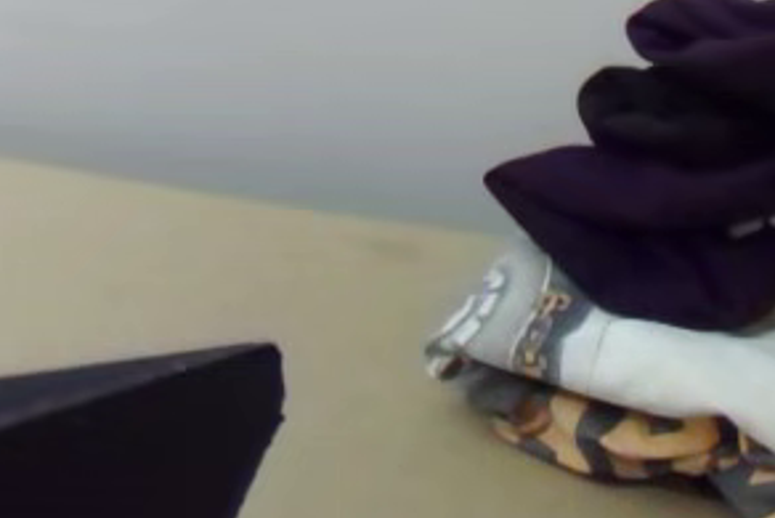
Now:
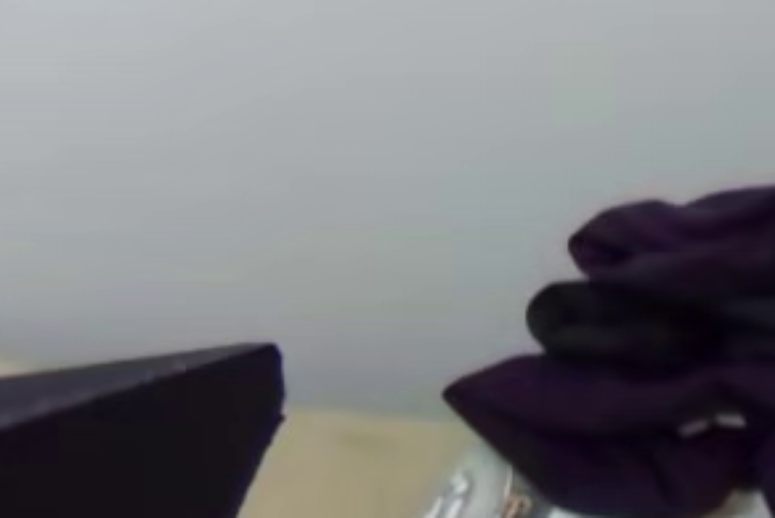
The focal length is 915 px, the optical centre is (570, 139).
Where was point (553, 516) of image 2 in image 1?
[592, 314]
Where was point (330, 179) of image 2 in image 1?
out of view
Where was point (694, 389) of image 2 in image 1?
[751, 179]
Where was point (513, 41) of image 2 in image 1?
out of view
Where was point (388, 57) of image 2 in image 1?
out of view
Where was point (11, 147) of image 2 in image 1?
out of view
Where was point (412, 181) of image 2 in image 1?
out of view
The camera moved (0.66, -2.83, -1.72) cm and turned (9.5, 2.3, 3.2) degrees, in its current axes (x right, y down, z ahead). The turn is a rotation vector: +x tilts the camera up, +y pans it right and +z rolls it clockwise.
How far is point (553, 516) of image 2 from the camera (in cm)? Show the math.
Match in image 1: (592, 314)
Lens distortion: too large to triangulate
Depth ≈ 33.4 cm
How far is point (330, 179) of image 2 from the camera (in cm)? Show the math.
Match in image 1: out of view, so can't triangulate
Depth ≈ 60.2 cm
